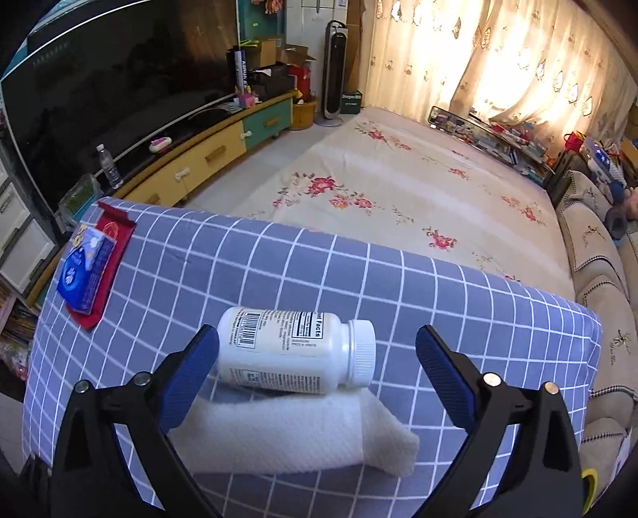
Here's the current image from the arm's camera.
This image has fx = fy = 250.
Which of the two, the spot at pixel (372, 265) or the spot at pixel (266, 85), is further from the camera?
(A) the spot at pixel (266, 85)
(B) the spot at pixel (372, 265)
A
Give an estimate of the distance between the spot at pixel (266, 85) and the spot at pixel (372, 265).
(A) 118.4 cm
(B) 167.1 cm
B
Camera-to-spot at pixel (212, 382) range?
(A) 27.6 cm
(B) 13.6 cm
B
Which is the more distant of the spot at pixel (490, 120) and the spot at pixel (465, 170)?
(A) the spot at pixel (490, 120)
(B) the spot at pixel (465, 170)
A
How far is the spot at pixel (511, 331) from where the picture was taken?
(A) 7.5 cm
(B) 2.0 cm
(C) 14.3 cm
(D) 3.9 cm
C
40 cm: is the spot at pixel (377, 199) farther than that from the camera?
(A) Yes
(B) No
A
